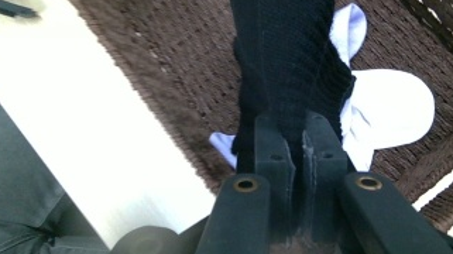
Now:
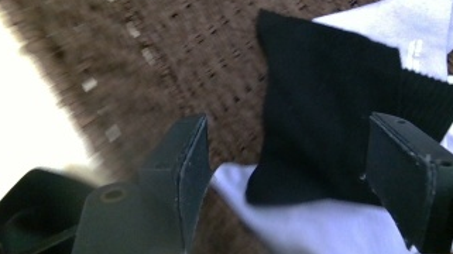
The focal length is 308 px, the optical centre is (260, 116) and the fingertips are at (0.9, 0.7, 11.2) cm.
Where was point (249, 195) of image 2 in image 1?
[232, 150]
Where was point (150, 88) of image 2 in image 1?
[169, 87]
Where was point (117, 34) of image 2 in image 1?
[148, 56]
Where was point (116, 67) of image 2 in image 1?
[152, 73]
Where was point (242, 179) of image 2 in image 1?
[228, 141]
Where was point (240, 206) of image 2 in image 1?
[227, 154]
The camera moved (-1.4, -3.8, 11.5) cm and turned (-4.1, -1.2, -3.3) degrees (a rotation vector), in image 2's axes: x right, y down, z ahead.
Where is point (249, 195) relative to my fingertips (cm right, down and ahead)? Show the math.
Match in image 1: (232, 150)
Lens distortion: small
Corrected for the turn = (232, 150) rotated by (4.1, 1.2, 3.3) degrees = (237, 126)
Shift in y = 126 - 195 = -69 px
Pixels from centre = 126 - 116 = 10 px
Depth = (focal length * move down - pixels from centre * move ahead) / shift = (308 * (-3.8) - 10 * 11.5) / (-69) = (-1170.4 - 115) / (-69) = -1285.4 / (-69) = 18.6 cm
Right of the camera = (x - centre x) * depth / focal length = (249 - 260) * 18.6 / 308 = -0.7 cm
Down from the camera = (y - centre y) * depth / focal length = (195 - 116) * 18.6 / 308 = 4.8 cm
Offset = (right, down, depth) - fingertips = (-0.7, 4.8, 18.6) - (0.9, 0.7, 11.2) = (-1.6, 4.1, 7.4) cm
Between the fingers? no
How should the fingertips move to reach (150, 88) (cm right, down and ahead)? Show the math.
Match in image 1: (169, 87)
Lens distortion: small
Corrected for the turn = (169, 87) rotated by (4.1, 1.2, 3.3) degrees = (178, 60)
Shift in x = 178 - 150 = 28 px
Pixels from centre = 178 - 260 = -82 px
Depth = (focal length * move right - pixels from centre * move ahead) / shift = (308 * (-1.4) - (-82) * 11.5) / 28 = (-431.2 - (-943)) / 28 = 511.8 / 28 = 18.3 cm
Right of the camera = (x - centre x) * depth / focal length = (150 - 260) * 18.3 / 308 = -6.5 cm
Down from the camera = (y - centre y) * depth / focal length = (88 - 116) * 18.3 / 308 = -1.7 cm
Offset = (right, down, depth) - fingertips = (-6.5, -1.7, 18.3) - (0.9, 0.7, 11.2) = (-7.4, -2.4, 7.1) cm
Between the fingers? no
